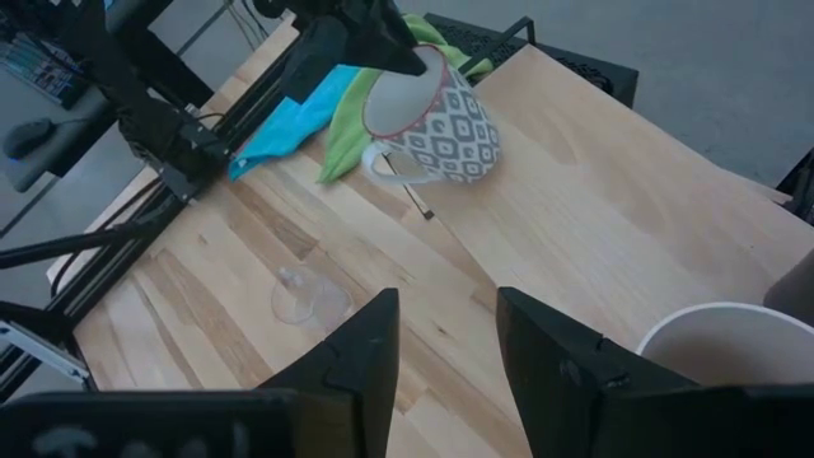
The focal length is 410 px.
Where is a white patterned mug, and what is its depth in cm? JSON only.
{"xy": [427, 125], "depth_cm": 31.5}
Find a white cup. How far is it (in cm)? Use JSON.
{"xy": [725, 342], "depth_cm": 19.9}
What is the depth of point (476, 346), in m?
0.482
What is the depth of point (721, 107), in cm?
135.4
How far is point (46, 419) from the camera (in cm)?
3.6
